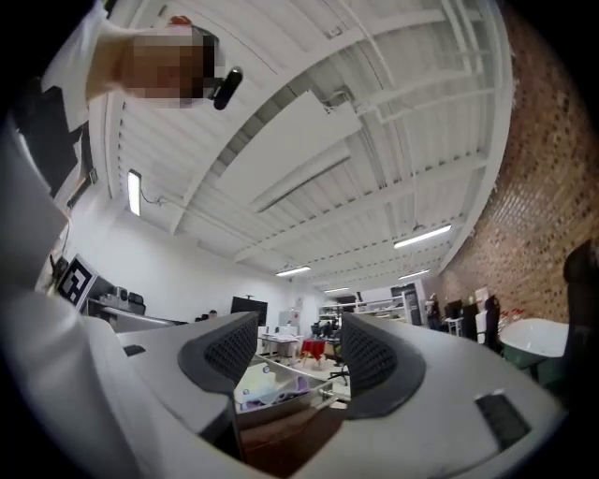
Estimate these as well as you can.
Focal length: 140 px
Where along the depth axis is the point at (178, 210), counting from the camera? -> 208.2 centimetres
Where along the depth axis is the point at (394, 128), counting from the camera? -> 119.6 centimetres
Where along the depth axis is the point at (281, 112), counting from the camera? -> 89.7 centimetres
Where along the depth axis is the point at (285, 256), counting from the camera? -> 384.7 centimetres
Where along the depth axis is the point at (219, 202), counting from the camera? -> 219.3 centimetres
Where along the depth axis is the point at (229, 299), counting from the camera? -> 346.4 centimetres
